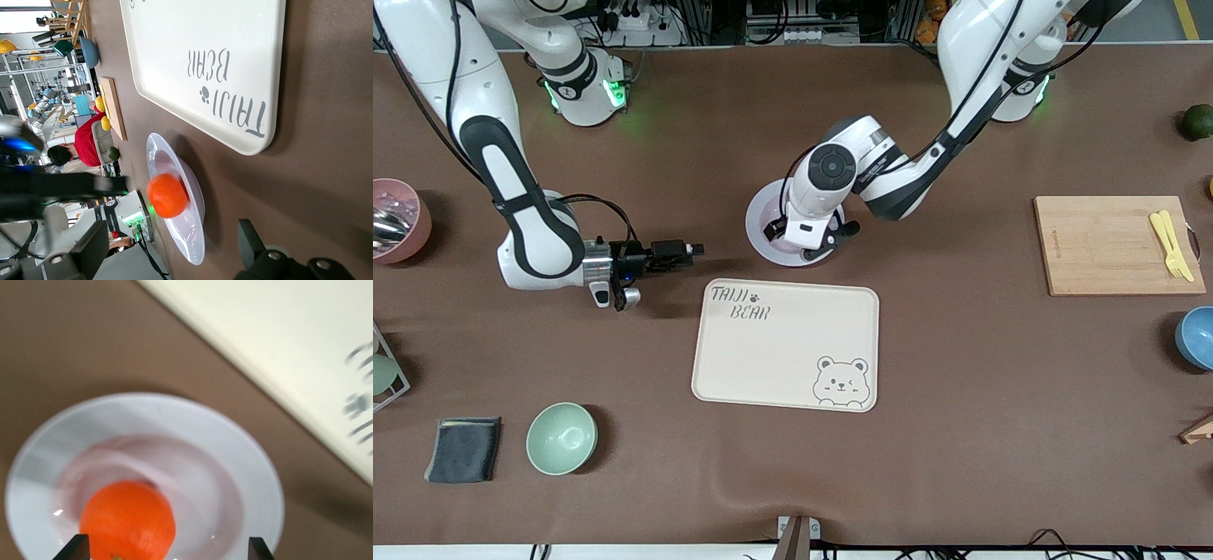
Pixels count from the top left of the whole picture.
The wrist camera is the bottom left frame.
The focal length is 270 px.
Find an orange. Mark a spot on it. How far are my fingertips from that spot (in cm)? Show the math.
Where the fingertips would meet: pixel (169, 551), depth ≈ 16.4 cm
Orange: pixel (127, 526), depth ≈ 18.3 cm
Forward = object depth − fingertip depth = 18.3 − 16.4 = 1.9 cm
Right of the fingertips ≈ -3.0 cm
Down from the fingertips ≈ -1.0 cm
Distance = √(forward² + right² + down²) = √(1.9² + (-3.0)² + (-1.0)²) = 3.7 cm
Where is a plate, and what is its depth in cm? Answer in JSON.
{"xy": [254, 481], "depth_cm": 21.0}
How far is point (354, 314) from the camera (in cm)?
18.1
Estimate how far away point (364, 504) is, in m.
0.25
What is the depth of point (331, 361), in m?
0.19
